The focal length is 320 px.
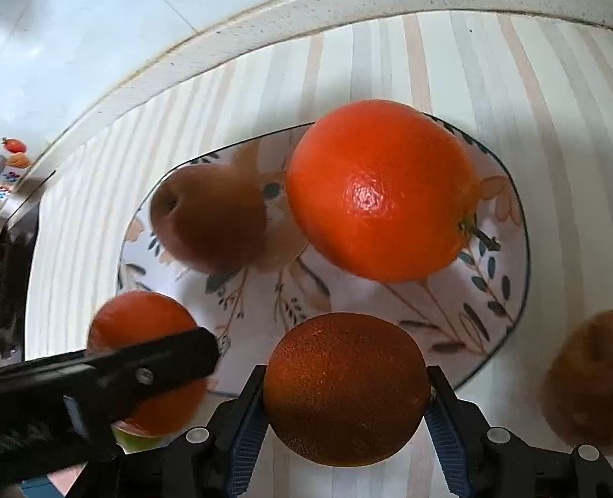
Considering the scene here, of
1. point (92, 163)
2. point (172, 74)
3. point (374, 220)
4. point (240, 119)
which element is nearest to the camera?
point (374, 220)

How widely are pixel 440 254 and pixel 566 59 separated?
22.0cm

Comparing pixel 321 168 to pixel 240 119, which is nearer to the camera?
pixel 321 168

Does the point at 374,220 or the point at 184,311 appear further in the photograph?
the point at 184,311

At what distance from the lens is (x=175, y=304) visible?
13.9 centimetres

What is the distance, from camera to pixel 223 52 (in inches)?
11.42

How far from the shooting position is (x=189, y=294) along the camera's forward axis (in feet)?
0.725

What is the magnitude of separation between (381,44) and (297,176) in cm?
18.2

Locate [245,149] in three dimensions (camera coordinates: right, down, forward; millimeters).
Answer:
(-42, -67, 209)

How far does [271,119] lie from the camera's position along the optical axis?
24.4 centimetres

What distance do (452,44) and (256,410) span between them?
272 millimetres

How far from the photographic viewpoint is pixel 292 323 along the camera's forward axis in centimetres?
18.2

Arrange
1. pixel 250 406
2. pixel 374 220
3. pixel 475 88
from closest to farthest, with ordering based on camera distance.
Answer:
pixel 250 406 < pixel 374 220 < pixel 475 88

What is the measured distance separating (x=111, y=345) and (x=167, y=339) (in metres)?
0.039

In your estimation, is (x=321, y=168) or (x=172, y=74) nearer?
(x=321, y=168)

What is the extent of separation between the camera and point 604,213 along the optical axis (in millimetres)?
128

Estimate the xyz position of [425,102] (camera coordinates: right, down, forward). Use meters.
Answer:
(0.077, -0.103, 0.194)

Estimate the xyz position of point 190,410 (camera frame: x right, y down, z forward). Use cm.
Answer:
(-5.6, 7.2, 13.0)

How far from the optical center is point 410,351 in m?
0.088

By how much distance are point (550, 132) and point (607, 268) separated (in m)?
0.093

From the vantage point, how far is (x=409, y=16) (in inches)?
8.82

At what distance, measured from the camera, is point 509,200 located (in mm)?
130

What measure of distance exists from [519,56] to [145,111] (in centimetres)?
40.1
